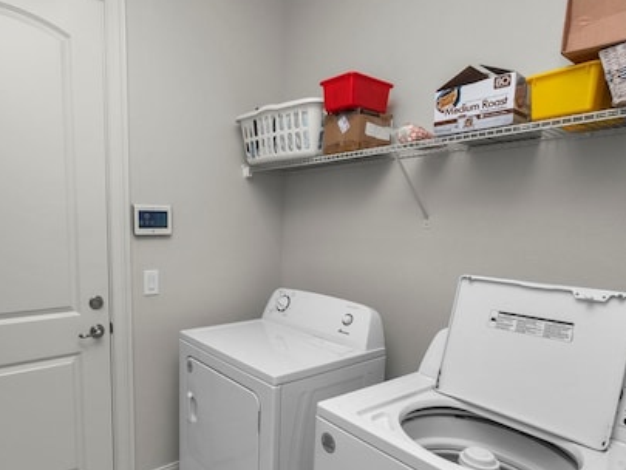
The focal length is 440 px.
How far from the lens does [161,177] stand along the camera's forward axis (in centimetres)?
202

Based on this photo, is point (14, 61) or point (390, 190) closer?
point (14, 61)

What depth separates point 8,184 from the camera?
1.56 metres

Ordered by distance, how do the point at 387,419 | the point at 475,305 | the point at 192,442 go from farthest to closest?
the point at 192,442 > the point at 475,305 > the point at 387,419

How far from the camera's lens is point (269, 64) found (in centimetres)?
249

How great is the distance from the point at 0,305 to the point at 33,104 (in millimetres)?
811

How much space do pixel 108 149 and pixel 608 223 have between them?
1.85 metres

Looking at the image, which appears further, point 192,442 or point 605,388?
point 192,442

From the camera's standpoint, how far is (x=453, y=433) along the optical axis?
4.79 feet

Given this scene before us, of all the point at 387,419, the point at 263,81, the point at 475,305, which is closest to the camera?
the point at 387,419

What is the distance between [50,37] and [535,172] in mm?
1886

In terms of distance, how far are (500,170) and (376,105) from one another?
55 cm

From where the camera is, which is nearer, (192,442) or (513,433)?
(513,433)

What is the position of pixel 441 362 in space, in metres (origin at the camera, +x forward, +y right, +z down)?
(1.53, 0.42, 0.44)

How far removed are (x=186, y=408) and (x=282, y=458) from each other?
634 millimetres

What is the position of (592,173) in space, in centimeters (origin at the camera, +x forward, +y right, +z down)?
(156, 85, -18)

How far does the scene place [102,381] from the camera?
1834mm

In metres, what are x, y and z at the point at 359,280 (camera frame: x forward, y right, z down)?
(2.16, 0.21, 0.23)

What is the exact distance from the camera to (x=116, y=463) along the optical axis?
189 cm

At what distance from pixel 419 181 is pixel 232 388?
1147 mm

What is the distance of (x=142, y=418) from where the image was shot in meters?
1.99

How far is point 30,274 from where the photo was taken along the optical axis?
1.61m

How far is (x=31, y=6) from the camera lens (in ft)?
5.32
